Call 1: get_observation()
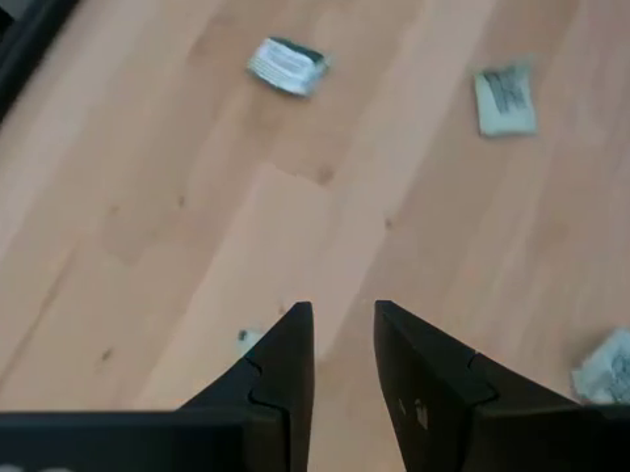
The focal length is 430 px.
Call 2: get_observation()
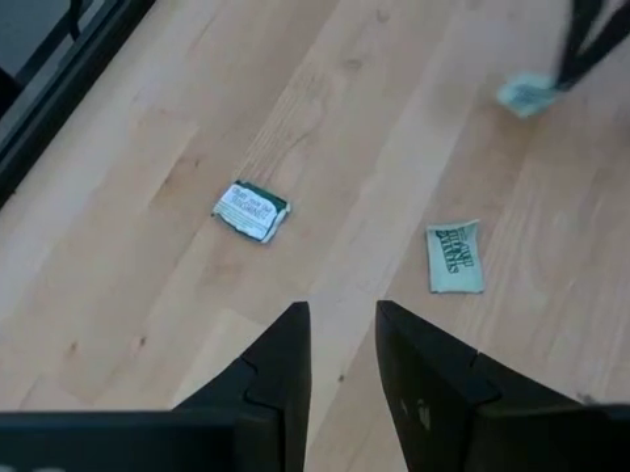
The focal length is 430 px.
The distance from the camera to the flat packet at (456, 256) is 11.5 inches.
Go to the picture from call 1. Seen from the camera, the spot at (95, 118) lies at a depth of 12.4 inches.
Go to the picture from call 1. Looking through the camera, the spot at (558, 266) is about 10.1 inches away.
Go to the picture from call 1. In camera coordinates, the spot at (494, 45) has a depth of 11.5 inches.
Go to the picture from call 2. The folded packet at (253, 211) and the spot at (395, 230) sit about 4.1 inches from each other.
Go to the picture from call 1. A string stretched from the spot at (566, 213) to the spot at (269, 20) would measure 9.6 inches.
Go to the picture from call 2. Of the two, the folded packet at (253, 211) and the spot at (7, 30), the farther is the spot at (7, 30).
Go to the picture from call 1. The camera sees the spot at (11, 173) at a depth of 12.4 inches.
